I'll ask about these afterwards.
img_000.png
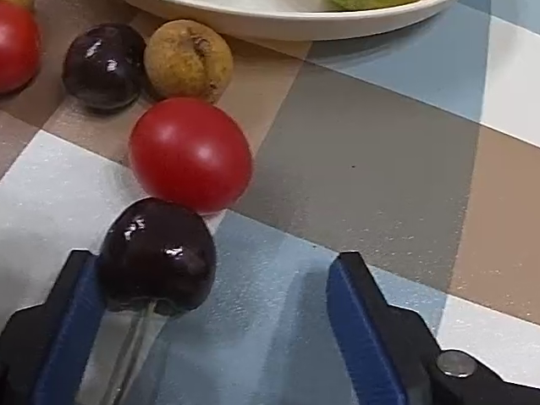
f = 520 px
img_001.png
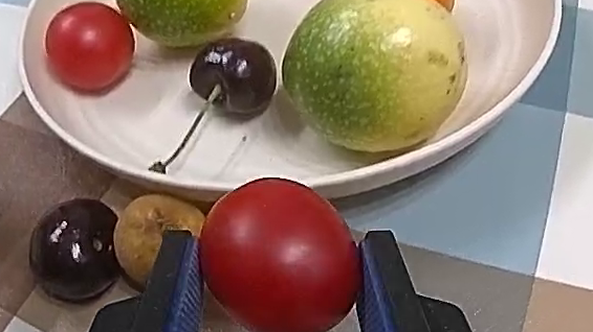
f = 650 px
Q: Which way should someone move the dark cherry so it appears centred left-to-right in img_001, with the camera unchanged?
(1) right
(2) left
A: 1
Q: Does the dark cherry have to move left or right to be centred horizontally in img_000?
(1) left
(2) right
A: 2
